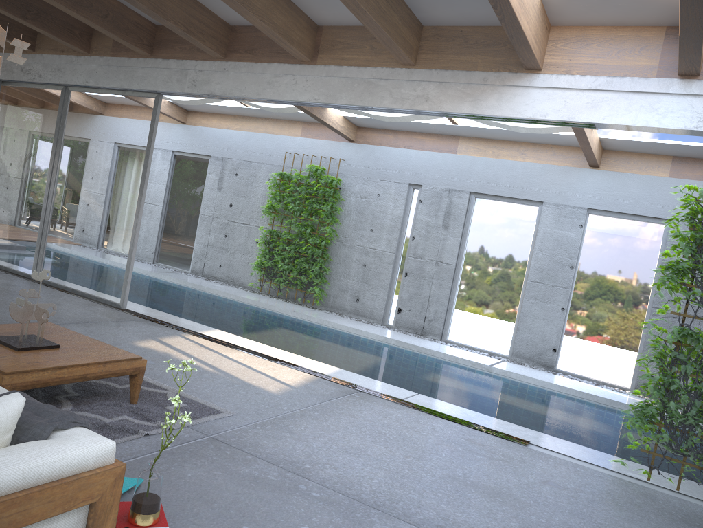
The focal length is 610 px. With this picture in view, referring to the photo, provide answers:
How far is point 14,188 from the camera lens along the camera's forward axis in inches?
349

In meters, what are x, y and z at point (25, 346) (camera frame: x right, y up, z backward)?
(-2.11, -0.54, -3.94)

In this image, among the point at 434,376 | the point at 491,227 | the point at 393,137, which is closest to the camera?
the point at 434,376

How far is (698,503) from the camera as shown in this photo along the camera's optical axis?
456 centimetres

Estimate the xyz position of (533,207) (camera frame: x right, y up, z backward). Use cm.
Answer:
(282, 88, -943)

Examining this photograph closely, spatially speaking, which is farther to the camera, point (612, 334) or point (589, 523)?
point (612, 334)

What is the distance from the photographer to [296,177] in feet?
36.6

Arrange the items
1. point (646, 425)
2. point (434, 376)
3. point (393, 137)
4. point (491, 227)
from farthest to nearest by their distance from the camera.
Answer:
point (393, 137) → point (491, 227) → point (434, 376) → point (646, 425)

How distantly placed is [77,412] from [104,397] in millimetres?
380

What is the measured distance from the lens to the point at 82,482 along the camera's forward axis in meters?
2.26

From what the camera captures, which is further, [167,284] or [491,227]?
[167,284]

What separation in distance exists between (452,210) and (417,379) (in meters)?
3.68

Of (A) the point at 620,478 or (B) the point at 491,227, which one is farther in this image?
(B) the point at 491,227

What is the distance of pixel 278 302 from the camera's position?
11.0 m

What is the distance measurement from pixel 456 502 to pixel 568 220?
635 centimetres

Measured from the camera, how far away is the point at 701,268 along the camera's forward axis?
4475 millimetres

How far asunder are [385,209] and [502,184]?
2.06m

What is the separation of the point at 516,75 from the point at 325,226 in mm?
6257

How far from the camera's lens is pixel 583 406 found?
7.43m

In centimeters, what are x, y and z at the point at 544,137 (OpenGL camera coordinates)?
(288, 188, -909)

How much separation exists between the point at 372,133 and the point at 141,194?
4675 millimetres

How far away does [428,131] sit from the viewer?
1025 cm

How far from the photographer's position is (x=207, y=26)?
21.4 feet
